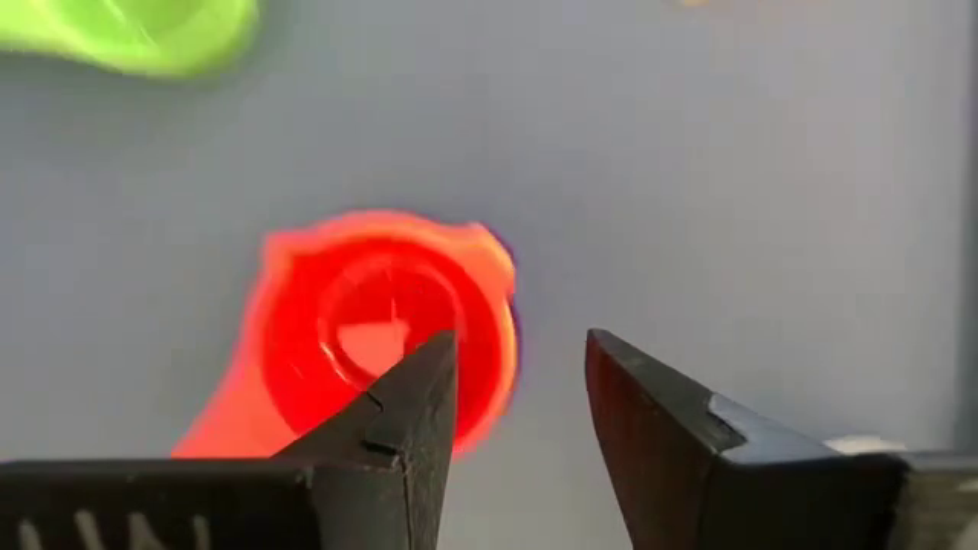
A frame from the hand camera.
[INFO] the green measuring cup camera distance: 170 mm
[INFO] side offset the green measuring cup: 119 mm left
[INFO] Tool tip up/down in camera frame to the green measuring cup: Up
